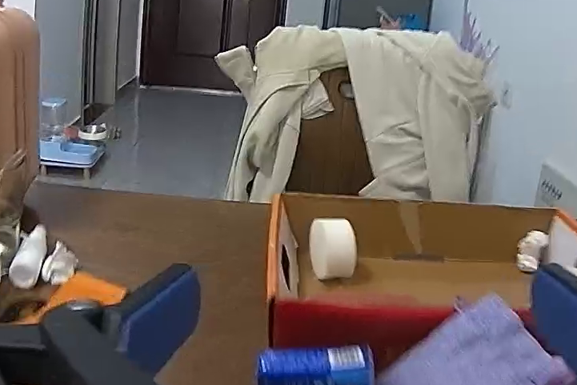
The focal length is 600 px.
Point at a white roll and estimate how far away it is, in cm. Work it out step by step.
Location: (332, 242)
Edge pixels: (332, 218), (332, 278)
Apparent size = 278 - 218 = 60 px
Actual size: about 5.9 cm
Distance from the camera = focal length * actual size / apparent size = 600 * 5.9 / 60 = 59.0 cm
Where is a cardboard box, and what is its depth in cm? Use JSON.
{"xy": [426, 257], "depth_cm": 66.1}
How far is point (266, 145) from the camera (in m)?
1.217
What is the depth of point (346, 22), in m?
3.185
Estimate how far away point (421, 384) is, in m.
0.370
